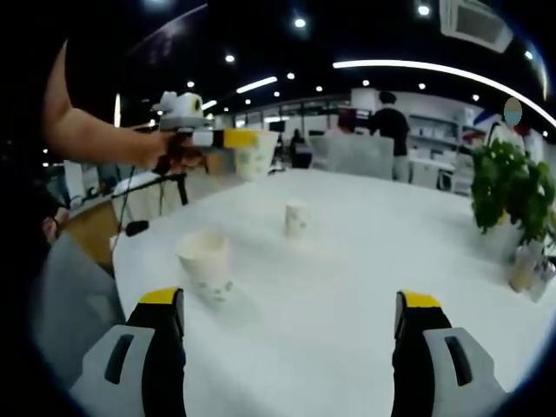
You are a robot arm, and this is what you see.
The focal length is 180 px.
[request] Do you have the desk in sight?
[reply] Yes
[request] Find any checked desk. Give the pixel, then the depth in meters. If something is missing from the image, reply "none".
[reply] none
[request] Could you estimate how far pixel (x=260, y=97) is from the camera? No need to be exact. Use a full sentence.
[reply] Pixel (x=260, y=97) has a depth from the camera of 5.1 meters.
